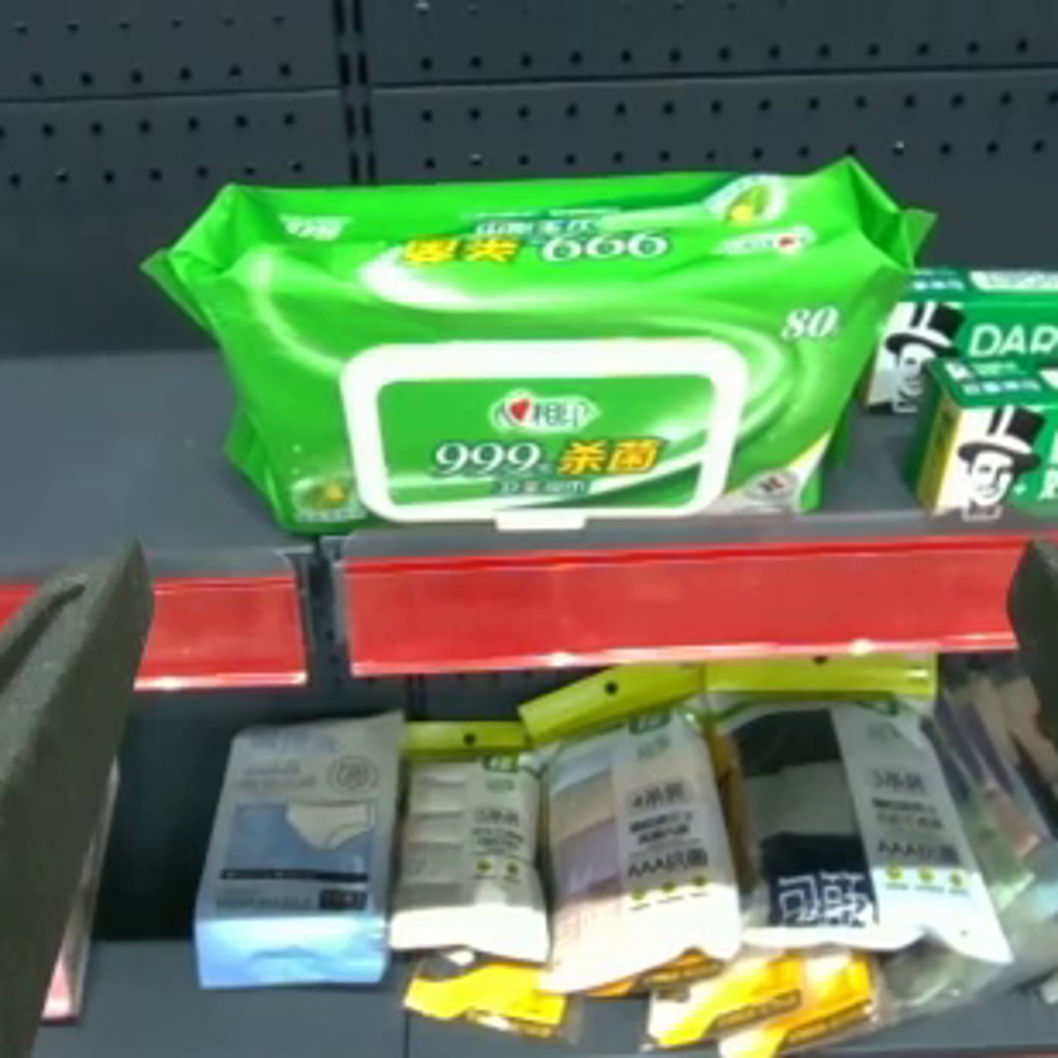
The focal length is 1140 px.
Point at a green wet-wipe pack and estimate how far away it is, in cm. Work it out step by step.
Pixel: (544, 345)
Opposite edges: (229, 363), (881, 334)
Span in the image = √((881 - 229)² + (363 - 334)²) = 653 px
True span ≈ 18.5 cm
Depth = focal length × true span / span in the image = 1140 × 18.5 / 653 = 32.3 cm
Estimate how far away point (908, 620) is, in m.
0.39
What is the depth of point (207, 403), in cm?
45.2
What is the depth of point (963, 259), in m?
0.54
